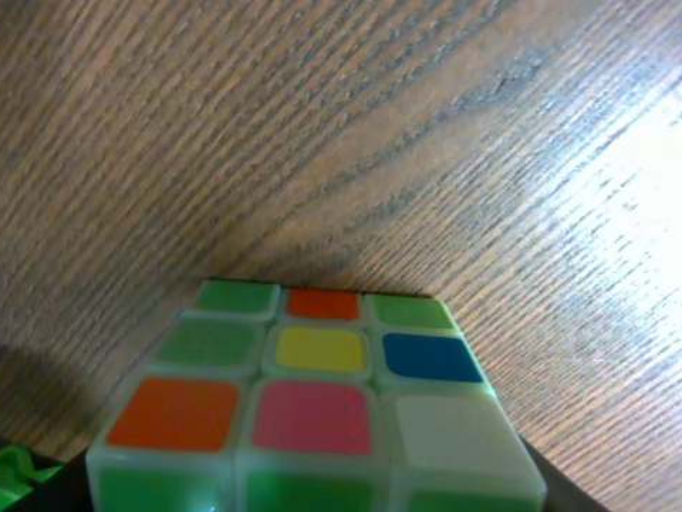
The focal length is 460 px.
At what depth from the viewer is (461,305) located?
0.112 meters

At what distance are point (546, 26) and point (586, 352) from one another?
0.074m

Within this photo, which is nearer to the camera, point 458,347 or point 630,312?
point 458,347

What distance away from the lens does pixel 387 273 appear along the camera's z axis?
0.109 meters

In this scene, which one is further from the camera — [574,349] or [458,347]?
[574,349]

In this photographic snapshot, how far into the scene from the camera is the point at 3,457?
0.116 m

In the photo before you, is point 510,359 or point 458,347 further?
point 510,359

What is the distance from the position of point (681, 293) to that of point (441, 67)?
3.01 inches

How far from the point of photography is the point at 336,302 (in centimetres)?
10.4

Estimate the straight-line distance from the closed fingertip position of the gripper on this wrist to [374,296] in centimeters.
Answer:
3.4

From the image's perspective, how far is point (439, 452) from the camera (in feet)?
0.206

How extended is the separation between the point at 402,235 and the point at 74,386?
0.093 m

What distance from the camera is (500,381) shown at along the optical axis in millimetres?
119

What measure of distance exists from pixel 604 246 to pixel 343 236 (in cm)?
5.9

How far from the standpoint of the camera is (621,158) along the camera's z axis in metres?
0.103

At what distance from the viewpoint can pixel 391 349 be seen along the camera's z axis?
8.7 cm

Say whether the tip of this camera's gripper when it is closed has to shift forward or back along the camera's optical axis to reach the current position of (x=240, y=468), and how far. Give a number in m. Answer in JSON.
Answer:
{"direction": "back", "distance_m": 0.037}

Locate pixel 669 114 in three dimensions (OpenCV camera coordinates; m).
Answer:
(0.067, -0.029, 0.101)

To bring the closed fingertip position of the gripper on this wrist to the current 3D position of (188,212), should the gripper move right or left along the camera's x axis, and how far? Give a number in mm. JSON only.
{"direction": "left", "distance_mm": 25}

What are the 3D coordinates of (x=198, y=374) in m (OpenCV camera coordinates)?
(-0.023, 0.019, 0.073)

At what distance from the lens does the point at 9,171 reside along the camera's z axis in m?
0.097

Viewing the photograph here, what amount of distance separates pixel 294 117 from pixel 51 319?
78 mm

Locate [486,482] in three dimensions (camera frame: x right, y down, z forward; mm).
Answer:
(18, 28, 60)

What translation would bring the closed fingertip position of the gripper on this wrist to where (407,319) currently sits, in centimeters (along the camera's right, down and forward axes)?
(2.4, -2.1, 0.5)

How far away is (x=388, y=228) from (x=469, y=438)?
51mm
